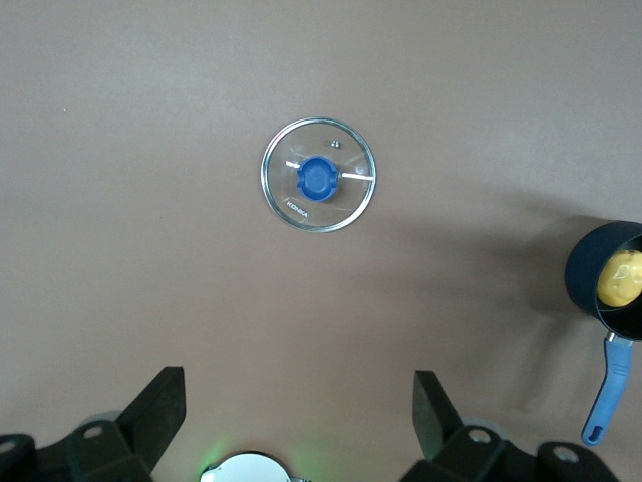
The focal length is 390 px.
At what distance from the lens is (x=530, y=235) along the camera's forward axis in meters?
0.606

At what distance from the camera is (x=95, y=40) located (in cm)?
55.2

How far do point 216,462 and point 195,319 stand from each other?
0.284 metres

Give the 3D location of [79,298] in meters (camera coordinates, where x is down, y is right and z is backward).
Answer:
(0.089, -0.407, -0.643)

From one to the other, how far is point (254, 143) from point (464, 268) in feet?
1.254

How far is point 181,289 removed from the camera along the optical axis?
0.636 meters

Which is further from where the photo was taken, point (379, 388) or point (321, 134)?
point (379, 388)

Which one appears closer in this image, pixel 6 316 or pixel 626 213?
pixel 626 213

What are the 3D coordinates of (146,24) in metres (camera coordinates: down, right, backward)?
(-0.313, -0.251, -0.547)

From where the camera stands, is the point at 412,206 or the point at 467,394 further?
the point at 467,394

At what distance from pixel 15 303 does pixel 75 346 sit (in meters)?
0.120

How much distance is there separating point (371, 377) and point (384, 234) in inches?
9.84

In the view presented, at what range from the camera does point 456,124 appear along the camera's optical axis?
0.570 metres

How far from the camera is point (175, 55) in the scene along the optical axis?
0.555 metres

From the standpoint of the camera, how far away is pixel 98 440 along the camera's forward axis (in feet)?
0.330

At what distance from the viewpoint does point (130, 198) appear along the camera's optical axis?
0.603 meters

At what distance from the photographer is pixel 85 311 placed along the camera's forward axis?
2.125ft
